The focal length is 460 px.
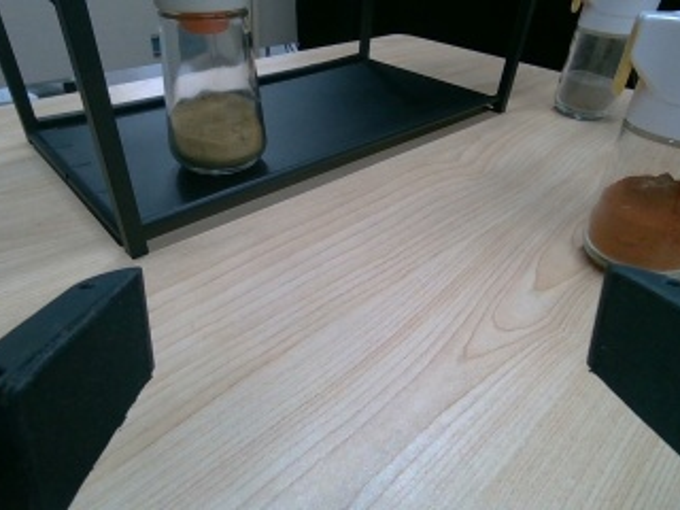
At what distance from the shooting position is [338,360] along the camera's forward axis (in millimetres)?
205

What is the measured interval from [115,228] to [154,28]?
151.1cm

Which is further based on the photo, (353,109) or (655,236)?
(353,109)

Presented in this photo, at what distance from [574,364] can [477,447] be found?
7.0cm

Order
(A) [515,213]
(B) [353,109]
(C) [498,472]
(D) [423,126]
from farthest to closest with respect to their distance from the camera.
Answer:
(B) [353,109]
(D) [423,126]
(A) [515,213]
(C) [498,472]

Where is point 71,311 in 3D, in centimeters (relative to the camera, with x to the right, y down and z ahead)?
(-4.2, 0.9, 7.1)

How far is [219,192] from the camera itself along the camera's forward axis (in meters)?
0.29

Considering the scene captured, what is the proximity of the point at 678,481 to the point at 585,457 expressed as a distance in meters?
0.03

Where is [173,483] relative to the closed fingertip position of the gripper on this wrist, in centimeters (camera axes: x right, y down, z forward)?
(-6.2, 7.1, 4.2)

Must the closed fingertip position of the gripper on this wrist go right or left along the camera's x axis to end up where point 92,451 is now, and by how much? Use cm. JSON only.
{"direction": "left", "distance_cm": 4.4}

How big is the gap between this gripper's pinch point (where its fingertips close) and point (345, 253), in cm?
15.6

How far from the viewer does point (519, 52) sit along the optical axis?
1.486 ft

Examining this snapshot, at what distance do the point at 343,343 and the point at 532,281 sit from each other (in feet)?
0.39

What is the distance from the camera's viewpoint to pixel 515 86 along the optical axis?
1.867 feet

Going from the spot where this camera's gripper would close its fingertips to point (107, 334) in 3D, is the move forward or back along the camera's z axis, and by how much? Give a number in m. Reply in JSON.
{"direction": "back", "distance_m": 0.040}

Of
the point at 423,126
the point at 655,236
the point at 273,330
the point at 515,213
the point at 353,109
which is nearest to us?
the point at 273,330

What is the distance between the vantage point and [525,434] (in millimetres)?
181

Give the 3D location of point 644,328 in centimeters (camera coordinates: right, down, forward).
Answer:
(5.8, 1.4, 9.1)

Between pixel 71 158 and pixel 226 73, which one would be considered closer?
pixel 226 73

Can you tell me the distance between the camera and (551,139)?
0.43 meters

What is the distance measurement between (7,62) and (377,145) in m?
0.27

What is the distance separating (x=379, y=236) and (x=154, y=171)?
165 millimetres

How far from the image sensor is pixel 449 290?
0.816 ft

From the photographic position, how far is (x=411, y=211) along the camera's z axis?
1.026 ft

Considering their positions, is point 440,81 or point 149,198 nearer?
point 149,198

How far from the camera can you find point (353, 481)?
0.529ft

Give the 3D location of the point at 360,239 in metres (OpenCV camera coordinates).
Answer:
(0.012, -0.010, 0.283)
